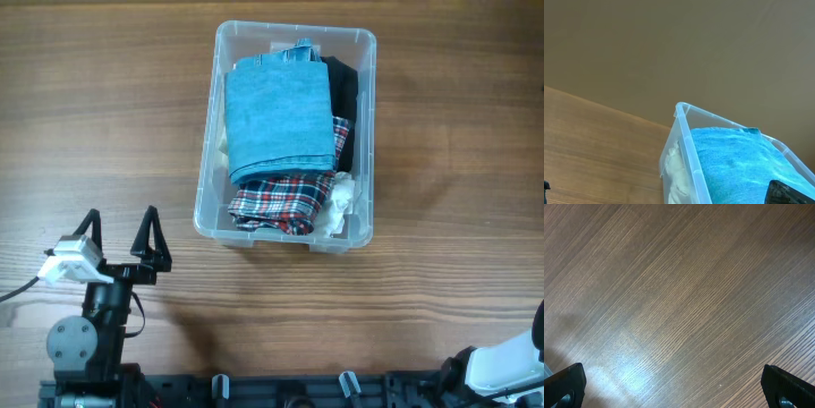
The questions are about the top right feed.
Operator: In 3D, how far are the fingertips from the container near [692, 162]?
[A] 361 millimetres
[B] 200 millimetres
Robot: [B]
